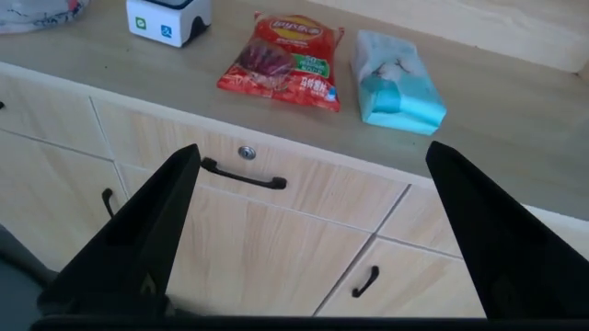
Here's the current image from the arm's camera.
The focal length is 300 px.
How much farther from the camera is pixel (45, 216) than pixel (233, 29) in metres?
0.200

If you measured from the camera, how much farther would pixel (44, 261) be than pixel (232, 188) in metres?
0.616

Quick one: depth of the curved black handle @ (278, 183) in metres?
0.455

